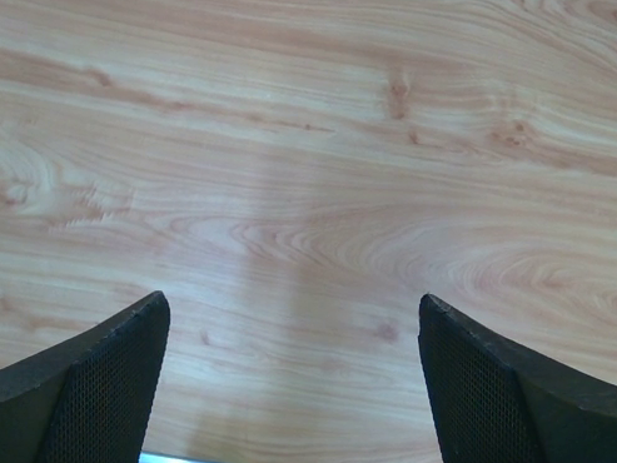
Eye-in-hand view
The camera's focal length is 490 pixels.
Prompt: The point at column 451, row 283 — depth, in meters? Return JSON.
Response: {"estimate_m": 0.36}

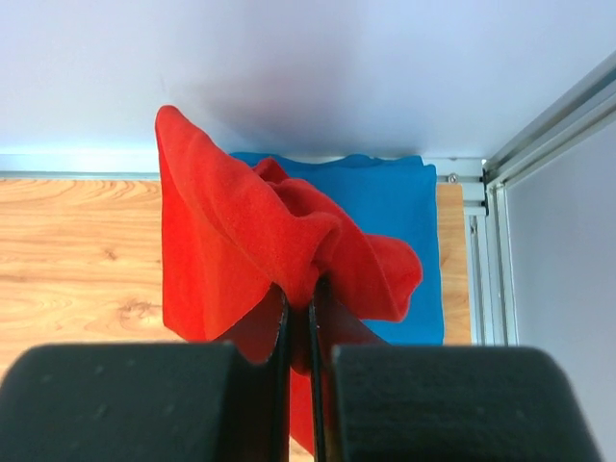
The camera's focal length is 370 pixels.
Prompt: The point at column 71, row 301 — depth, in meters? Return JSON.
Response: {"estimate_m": 0.41}

